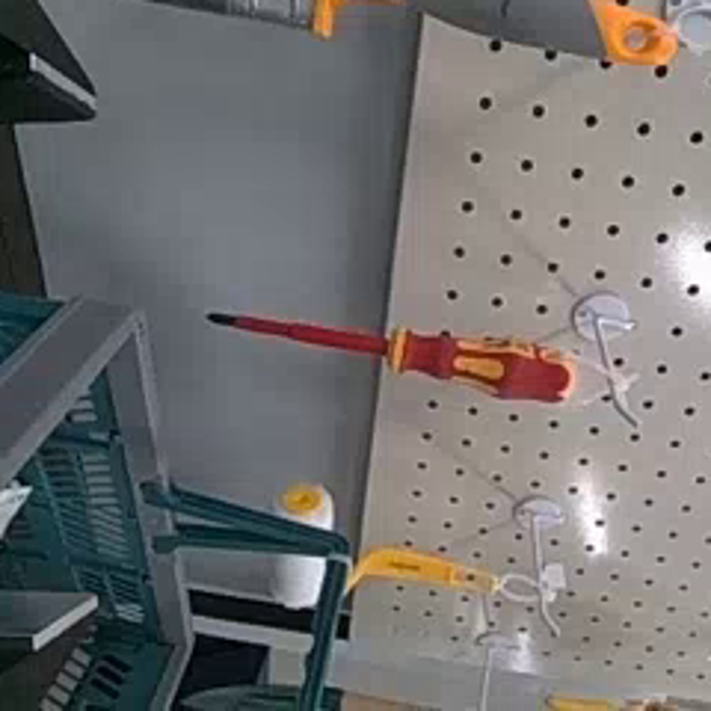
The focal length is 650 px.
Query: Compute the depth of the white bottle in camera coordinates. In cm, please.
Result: 43.2
